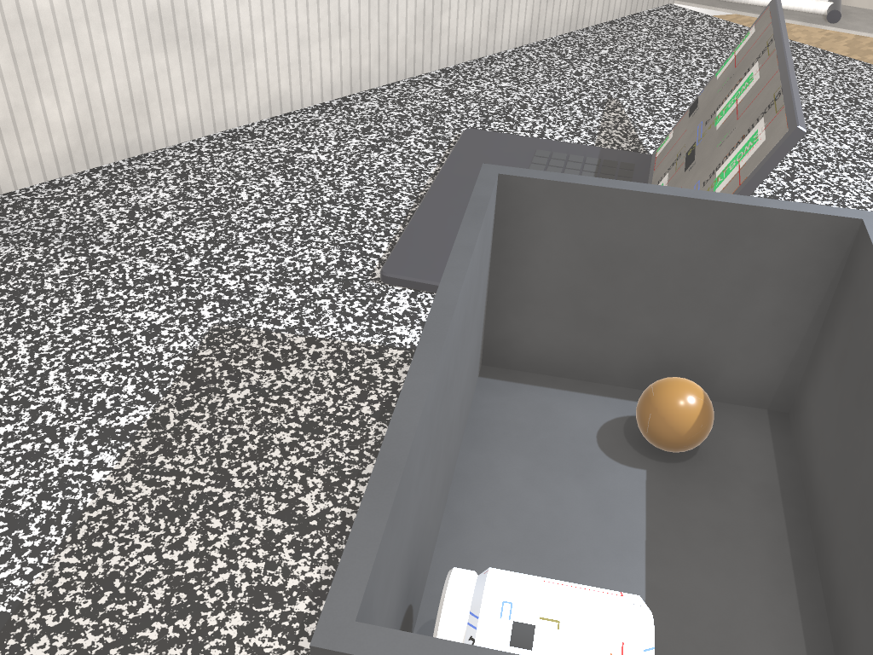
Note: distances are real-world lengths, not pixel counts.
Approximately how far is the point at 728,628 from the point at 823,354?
0.667ft

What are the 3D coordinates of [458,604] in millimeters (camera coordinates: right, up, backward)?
(10, -133, -413)

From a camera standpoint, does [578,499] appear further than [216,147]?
No

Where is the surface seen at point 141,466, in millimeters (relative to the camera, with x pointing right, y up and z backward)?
(-201, -95, -584)

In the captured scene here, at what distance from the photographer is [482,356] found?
675mm

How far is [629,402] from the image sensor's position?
651mm

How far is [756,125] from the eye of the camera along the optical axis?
26.81 inches

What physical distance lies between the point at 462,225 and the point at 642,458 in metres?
0.217

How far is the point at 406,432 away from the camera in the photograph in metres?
0.377

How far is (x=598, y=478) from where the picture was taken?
587mm

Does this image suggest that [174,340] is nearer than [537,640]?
No

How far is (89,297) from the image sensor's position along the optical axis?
0.739 m

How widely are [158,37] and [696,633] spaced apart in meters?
0.776

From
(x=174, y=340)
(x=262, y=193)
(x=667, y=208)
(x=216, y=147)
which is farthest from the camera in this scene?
(x=216, y=147)

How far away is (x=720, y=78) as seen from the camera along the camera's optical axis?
2.874 feet

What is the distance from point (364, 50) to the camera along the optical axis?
3.617 feet

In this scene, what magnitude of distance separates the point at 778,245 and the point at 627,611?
0.283 meters
